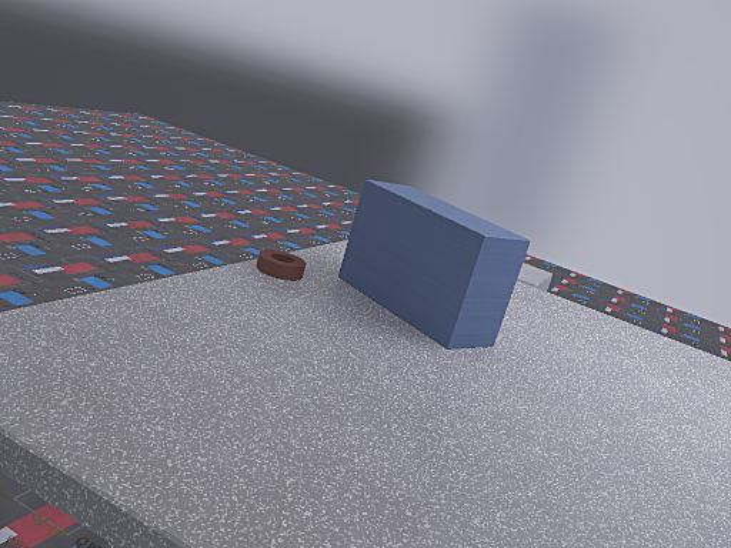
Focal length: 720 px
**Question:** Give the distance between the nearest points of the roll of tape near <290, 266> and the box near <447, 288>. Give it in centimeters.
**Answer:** 5.8

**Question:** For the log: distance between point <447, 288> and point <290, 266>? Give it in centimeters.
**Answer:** 20.7

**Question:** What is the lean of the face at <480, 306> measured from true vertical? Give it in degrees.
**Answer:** 0

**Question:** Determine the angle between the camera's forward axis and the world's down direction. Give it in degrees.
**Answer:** 75

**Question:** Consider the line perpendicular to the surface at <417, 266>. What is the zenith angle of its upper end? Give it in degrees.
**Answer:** 90

